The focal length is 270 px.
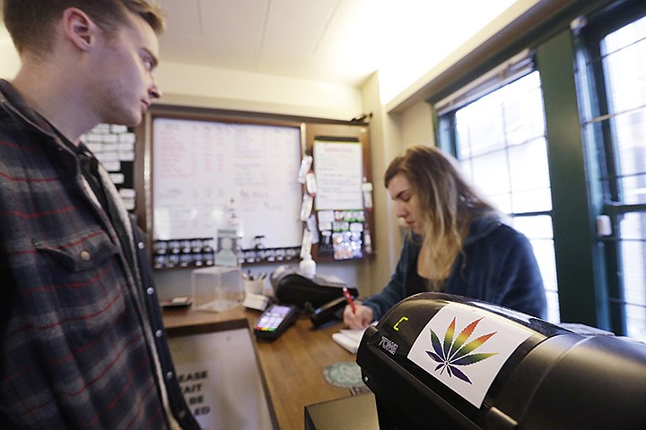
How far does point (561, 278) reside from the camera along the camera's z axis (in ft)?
3.60

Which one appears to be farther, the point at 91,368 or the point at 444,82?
the point at 444,82

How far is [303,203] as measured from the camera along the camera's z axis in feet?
6.47

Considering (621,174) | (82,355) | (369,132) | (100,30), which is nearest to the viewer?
(82,355)

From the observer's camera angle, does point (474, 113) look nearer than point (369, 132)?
Yes

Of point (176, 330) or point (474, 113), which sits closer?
point (176, 330)

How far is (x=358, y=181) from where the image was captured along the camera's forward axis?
2.08 m

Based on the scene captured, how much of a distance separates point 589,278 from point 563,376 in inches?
44.8

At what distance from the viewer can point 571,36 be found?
3.35 feet

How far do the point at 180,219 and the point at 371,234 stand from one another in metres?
1.32

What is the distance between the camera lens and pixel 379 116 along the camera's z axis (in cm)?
201

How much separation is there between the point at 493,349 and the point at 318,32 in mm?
1810

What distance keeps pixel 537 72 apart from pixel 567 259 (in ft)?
2.64

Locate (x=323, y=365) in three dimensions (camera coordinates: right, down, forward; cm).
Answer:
(0, 40, 73)

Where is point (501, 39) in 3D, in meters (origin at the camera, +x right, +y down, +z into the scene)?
(0.80, -0.79, 1.23)

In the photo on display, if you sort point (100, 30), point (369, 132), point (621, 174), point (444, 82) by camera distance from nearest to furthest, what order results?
point (100, 30) < point (621, 174) < point (444, 82) < point (369, 132)

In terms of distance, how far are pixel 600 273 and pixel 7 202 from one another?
167 centimetres

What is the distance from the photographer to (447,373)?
275 millimetres

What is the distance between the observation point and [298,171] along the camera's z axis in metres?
2.01

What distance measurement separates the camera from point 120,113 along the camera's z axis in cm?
72

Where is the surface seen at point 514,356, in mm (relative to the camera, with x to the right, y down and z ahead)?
(173, 127, 247)

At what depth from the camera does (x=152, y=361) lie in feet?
2.36

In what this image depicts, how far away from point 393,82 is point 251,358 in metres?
2.00
